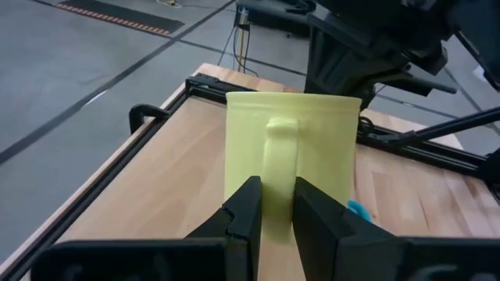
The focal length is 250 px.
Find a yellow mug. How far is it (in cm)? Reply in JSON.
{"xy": [291, 129], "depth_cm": 9.5}
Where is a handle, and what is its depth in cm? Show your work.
Pixel: (278, 174)
Opposite edges: (274, 240), (282, 117)
Size in the image = sqrt((282 - 274)^2 + (240 - 117)^2) = 123 px
Physical size: about 4.8 cm
Depth = focal length * physical size / size in the image = 250 * 4.8 / 123 = 9.8 cm
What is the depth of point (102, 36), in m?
2.56
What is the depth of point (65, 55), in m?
2.19
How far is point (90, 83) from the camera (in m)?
1.97
